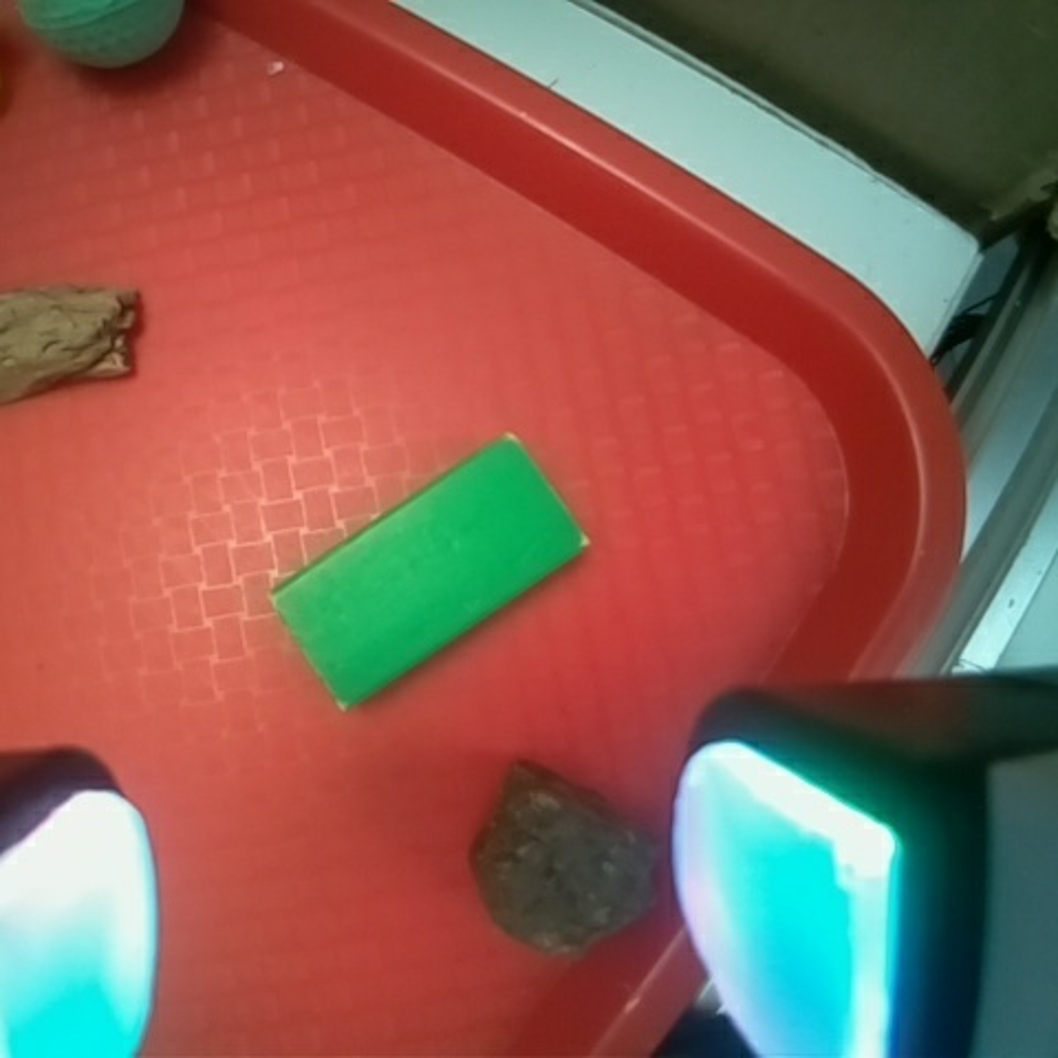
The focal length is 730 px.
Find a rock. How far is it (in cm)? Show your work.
Position in the image: (567, 862)
Edge pixels: (482, 829), (647, 911)
Span in the image = √((647 − 482)² + (911 − 829)²) = 184 px
True span ≈ 3.4 cm
Distance = focal length × true span / span in the image = 730 × 3.4 / 184 = 13.5 cm
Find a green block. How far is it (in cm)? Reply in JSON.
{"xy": [430, 569], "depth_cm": 14.7}
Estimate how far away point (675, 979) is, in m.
0.136
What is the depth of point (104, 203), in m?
0.171
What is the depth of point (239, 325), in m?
0.166
